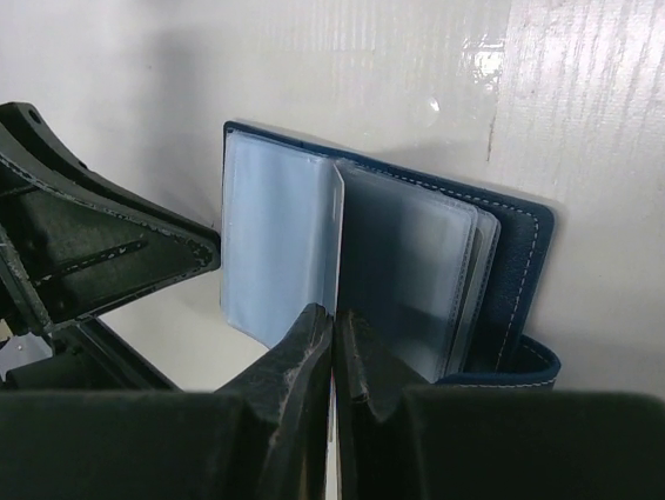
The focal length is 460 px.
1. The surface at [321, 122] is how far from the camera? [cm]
Its depth is about 18.8 cm.
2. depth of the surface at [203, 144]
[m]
Looks like 0.242 m.
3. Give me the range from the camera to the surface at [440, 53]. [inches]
5.9 in from the camera.
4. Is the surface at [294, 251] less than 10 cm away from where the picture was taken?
No.
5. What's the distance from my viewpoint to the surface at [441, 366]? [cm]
Looks like 15.9 cm.
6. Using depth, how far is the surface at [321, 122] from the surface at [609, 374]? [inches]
Around 5.3 in.
